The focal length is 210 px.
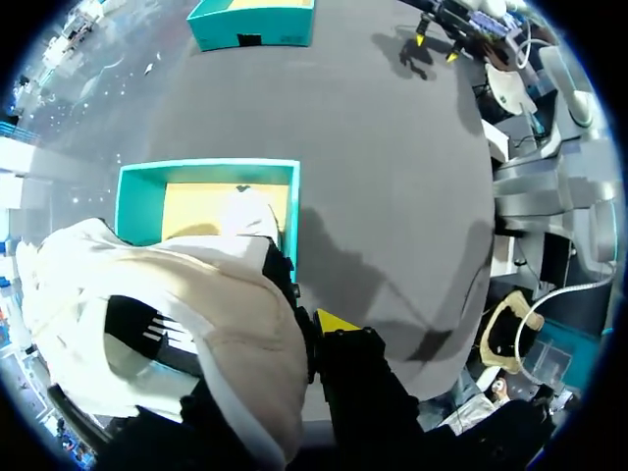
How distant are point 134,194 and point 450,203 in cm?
68.6

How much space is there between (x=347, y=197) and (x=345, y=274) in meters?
0.154

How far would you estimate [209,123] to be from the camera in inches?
14.54

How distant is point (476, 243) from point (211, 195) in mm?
680

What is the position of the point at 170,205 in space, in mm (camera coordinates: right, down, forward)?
(-286, -61, 365)

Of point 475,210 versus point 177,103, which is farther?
point 475,210

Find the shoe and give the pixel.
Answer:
(216, 324)

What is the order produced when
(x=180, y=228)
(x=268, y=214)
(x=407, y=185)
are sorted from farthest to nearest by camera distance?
1. (x=407, y=185)
2. (x=180, y=228)
3. (x=268, y=214)

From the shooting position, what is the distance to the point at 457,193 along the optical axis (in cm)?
43.3

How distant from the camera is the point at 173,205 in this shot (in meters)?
0.366

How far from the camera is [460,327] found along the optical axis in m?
0.453

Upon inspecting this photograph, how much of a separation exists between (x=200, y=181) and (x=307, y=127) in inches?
9.48

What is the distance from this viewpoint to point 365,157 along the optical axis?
0.406 metres

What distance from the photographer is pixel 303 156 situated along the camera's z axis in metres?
0.394

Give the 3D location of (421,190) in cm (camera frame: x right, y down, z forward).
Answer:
(26.5, -10.1, 42.1)

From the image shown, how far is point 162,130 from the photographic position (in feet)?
1.166

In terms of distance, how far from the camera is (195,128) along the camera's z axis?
36.6 cm
